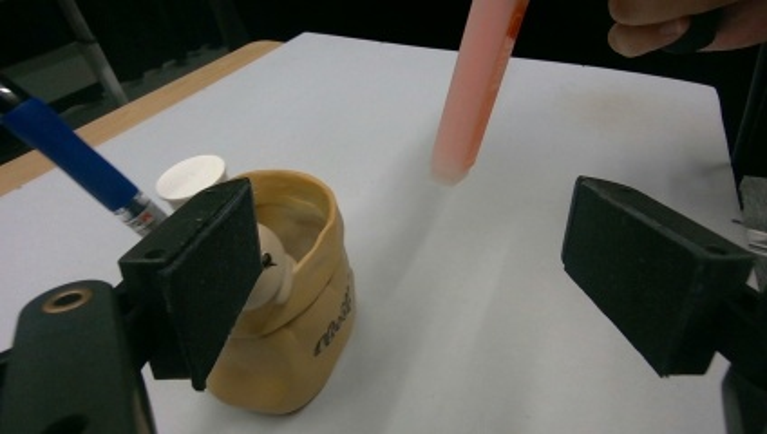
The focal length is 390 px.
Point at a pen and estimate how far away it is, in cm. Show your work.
Location: (29, 120)
Opposite edges: (63, 170), (85, 143)
Size in pixels = sqrt((85 - 63)^2 + (170 - 143)^2) = 35 px
Physical size: about 1.0 cm
Depth = focal length * physical size / size in pixels = 390 * 1.0 / 35 = 11.1 cm
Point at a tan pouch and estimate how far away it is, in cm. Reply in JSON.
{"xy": [288, 337], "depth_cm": 14.5}
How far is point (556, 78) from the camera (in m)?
0.416
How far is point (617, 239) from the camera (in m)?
0.085
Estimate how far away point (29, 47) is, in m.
1.603
